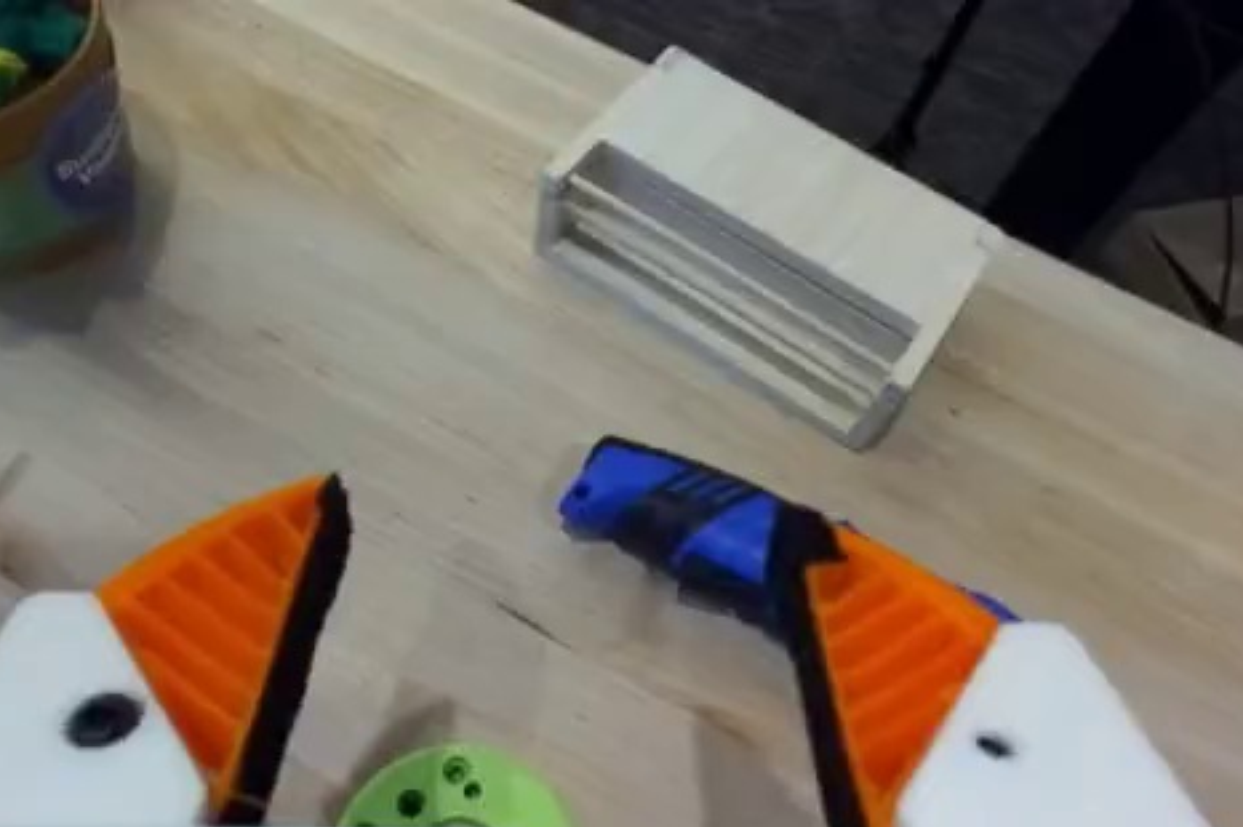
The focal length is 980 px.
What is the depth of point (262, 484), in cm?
40.8
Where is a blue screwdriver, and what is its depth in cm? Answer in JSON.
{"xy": [689, 521], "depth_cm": 38.1}
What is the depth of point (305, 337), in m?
0.443
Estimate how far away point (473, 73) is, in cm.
53.0
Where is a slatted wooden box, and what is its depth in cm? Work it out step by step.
Pixel: (769, 244)
Endpoints: (580, 134), (938, 347)
Span in the image = √((938 - 580)² + (347 - 134)²) = 417 px
True span ≈ 18.2 cm
Distance from the camera = focal length · true span / span in the image = 980 · 18.2 / 417 = 42.8 cm
